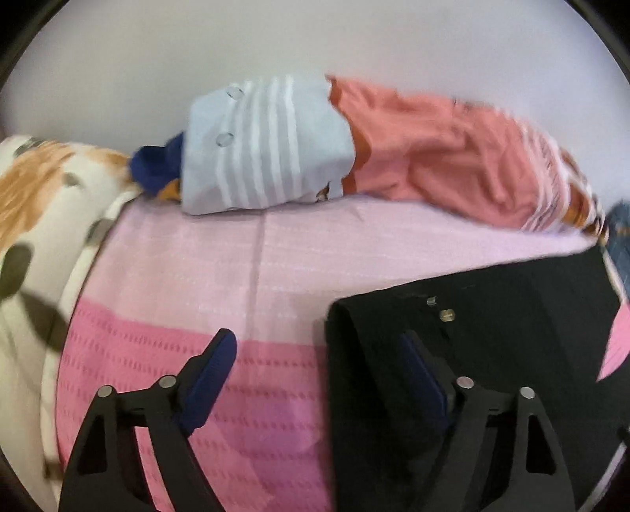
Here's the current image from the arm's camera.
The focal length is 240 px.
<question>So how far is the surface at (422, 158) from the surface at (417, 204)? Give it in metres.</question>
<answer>approx. 0.057 m</answer>
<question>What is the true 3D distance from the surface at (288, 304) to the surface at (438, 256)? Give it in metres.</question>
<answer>approx. 0.146 m</answer>
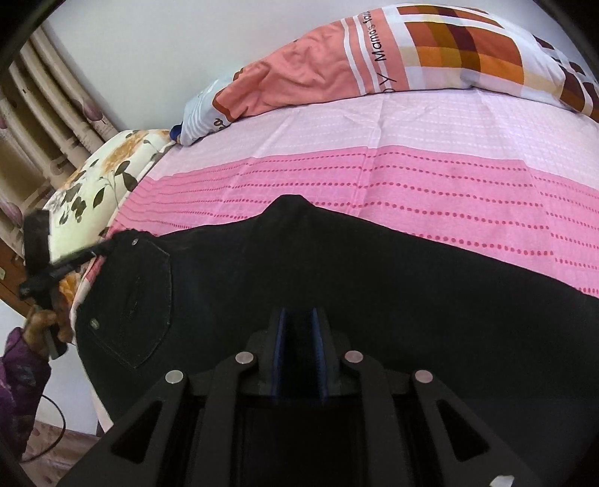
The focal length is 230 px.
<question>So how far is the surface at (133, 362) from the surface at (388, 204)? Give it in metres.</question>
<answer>approx. 0.245 m</answer>
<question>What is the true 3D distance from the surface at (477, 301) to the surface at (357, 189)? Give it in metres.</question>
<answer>approx. 0.125 m</answer>
